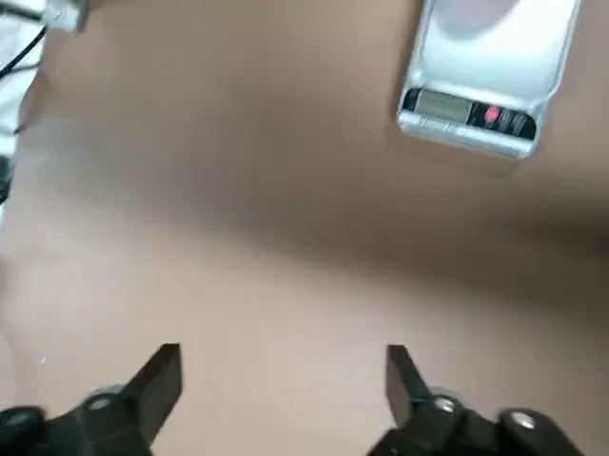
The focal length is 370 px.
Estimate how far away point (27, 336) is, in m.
0.43
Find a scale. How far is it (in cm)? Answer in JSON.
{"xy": [489, 59], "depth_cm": 36.7}
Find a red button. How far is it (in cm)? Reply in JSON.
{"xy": [493, 111], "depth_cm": 38.2}
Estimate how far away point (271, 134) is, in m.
0.41
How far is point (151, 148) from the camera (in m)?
0.42
